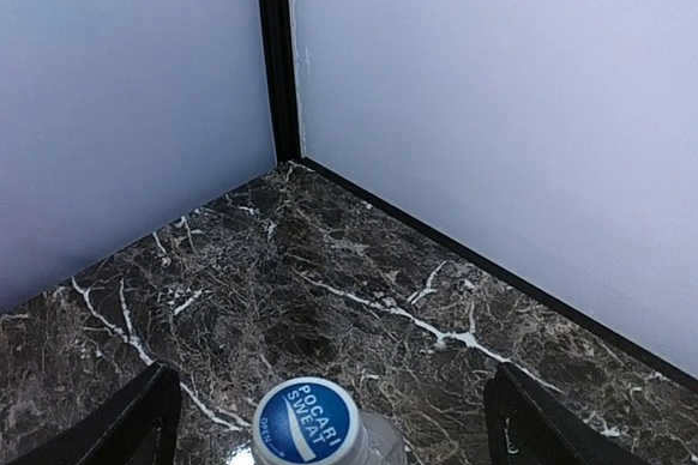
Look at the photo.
Query: In the tool frame, what is the left/right and up/down move toward the bottle?
Result: Move the gripper 0.6 centimetres left and 1.2 centimetres down.
